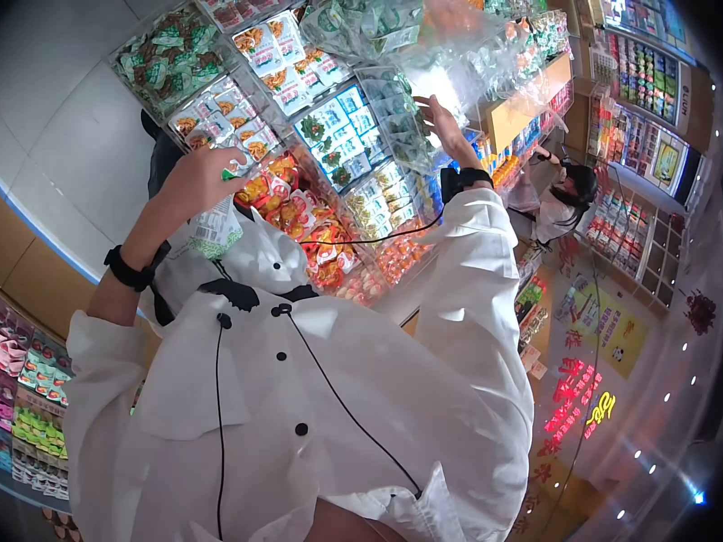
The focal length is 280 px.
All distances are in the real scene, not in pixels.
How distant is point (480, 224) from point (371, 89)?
42.4 centimetres

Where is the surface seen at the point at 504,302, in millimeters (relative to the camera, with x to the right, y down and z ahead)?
(175, 38, 304)

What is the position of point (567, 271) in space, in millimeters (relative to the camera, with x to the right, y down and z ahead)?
(2272, 9, 2420)

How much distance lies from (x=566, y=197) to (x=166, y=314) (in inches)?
67.60

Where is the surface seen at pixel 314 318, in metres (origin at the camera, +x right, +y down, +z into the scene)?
(-0.061, 0.062, 0.355)

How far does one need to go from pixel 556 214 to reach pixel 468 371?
149.4cm

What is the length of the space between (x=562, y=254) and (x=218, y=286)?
3235 millimetres

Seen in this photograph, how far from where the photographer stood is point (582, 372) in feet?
9.59

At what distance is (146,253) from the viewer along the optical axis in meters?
0.24

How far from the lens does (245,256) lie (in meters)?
0.38

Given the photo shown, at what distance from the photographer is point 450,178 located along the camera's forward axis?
465 mm

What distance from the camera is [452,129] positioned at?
44.3 centimetres

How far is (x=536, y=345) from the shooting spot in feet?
7.86

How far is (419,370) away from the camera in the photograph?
281mm

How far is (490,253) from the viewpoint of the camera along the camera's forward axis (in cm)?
35.6

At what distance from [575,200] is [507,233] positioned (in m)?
1.25

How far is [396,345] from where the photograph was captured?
323 millimetres

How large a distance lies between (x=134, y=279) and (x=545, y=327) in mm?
3147
